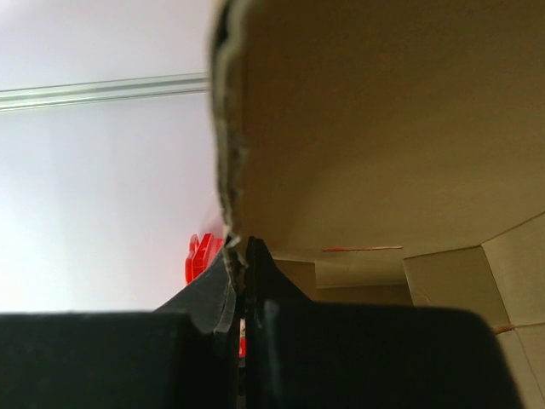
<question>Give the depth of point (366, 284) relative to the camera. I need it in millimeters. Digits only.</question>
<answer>328</answer>
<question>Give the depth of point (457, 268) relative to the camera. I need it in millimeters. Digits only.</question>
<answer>286</answer>
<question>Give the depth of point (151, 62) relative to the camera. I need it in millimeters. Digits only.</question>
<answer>591</answer>
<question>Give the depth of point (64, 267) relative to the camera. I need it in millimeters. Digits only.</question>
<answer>701</answer>
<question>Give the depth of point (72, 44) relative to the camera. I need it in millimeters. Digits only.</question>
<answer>504</answer>
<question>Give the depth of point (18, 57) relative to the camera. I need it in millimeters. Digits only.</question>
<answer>523</answer>
